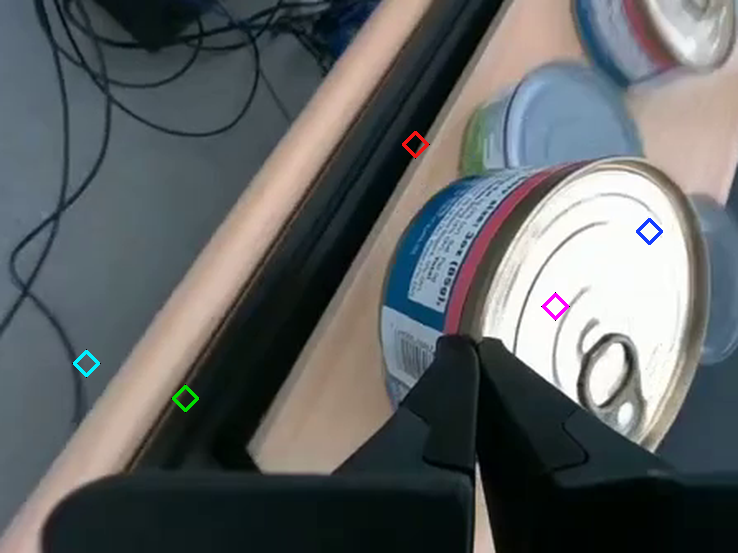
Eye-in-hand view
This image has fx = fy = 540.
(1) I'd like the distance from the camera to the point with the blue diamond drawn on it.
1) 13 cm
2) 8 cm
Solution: 1
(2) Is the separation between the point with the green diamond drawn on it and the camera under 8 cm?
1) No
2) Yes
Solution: 1
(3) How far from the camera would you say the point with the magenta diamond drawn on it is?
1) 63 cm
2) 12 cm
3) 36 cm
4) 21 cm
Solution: 2
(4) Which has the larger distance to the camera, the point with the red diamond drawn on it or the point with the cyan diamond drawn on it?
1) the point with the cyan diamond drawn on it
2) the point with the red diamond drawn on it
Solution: 1
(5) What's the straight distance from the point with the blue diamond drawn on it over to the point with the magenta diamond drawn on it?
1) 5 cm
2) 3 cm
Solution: 2
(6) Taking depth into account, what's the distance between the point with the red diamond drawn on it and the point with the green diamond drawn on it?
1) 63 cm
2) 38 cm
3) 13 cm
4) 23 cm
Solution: 3
